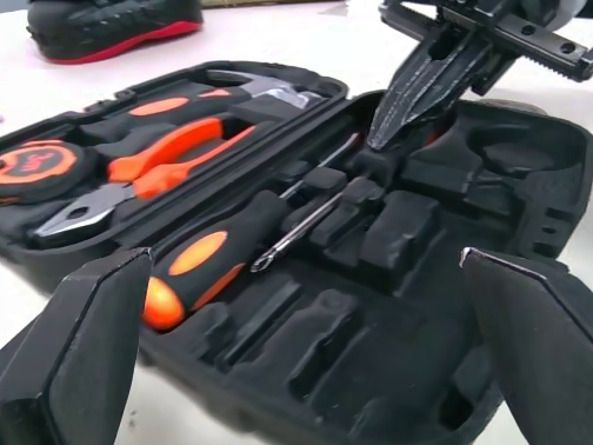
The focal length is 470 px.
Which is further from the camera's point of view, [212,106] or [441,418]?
[212,106]

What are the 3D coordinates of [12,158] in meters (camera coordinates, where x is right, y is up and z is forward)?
(-0.151, 0.034, 0.240)

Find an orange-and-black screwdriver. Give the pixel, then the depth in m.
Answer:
[202,265], 0.176 m

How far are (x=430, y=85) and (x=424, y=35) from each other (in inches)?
1.20

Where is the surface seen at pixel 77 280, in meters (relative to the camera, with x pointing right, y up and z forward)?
(-0.037, -0.010, 0.076)

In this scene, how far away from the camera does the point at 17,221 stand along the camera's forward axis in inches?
7.84

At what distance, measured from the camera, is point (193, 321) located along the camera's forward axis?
15.4 cm

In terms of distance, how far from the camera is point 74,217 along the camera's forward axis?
0.668 feet

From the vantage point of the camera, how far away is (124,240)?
0.181 meters

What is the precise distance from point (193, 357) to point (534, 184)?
0.579 ft

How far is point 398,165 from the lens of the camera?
0.246 metres

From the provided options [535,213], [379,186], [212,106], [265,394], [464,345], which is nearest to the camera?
[265,394]

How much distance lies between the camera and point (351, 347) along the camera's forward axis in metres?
0.161

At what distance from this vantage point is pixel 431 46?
0.778 ft

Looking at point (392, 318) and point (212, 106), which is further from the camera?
point (212, 106)

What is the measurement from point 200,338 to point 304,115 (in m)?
0.169

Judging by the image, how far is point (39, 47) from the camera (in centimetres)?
50.8
